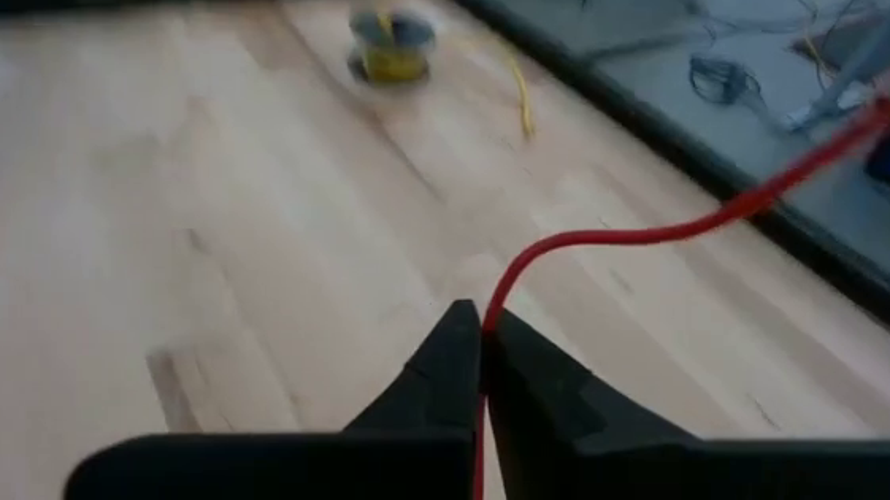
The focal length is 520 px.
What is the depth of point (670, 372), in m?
0.255
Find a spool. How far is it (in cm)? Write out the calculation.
Pixel: (394, 35)
Opposite edges: (391, 13), (391, 83)
Size in the image = 83 − 13 = 70 px
Actual size ≈ 5.6 cm
Depth = focal length × actual size / size in the image = 520 × 5.6 / 70 = 41.6 cm
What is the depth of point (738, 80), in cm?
230.8
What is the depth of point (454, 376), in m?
0.072
